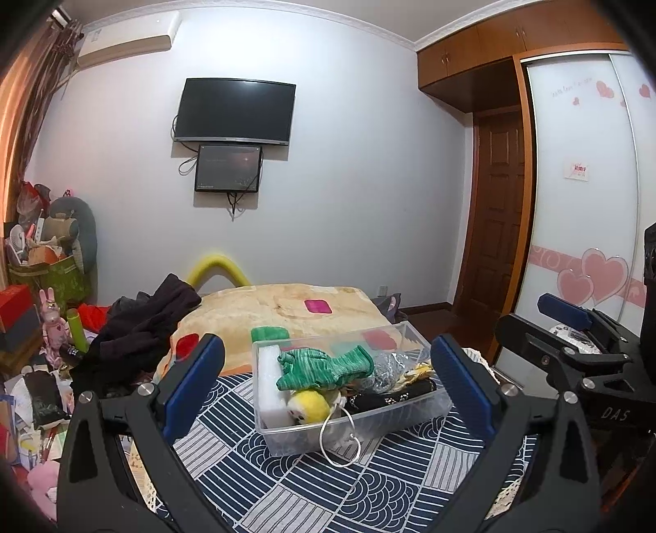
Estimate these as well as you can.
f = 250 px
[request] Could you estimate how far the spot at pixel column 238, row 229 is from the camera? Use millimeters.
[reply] It's roughly 1505 mm from the lens.
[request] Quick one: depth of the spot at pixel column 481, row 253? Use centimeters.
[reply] 197 cm, roughly.
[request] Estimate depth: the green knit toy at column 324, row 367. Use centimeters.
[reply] 26 cm or so.
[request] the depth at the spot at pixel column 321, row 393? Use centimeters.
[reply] The spot at pixel column 321, row 393 sits about 25 cm away.
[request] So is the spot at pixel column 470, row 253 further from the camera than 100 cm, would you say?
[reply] Yes
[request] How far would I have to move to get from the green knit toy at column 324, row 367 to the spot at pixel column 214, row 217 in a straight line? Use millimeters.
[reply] Roughly 1417 mm.
